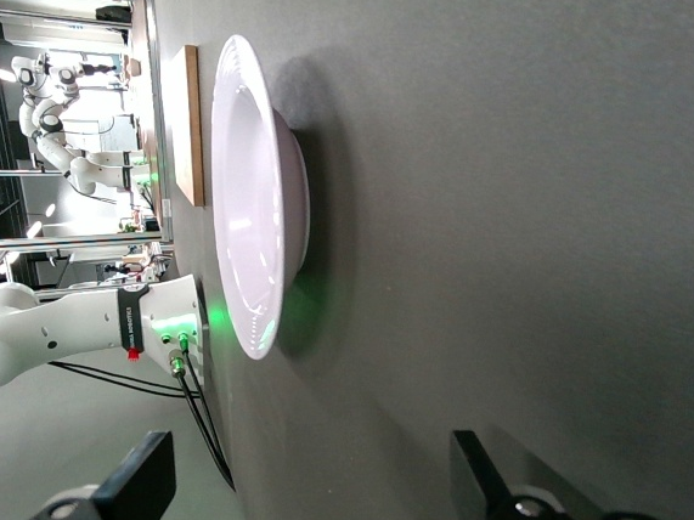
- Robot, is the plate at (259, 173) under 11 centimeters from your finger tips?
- No.
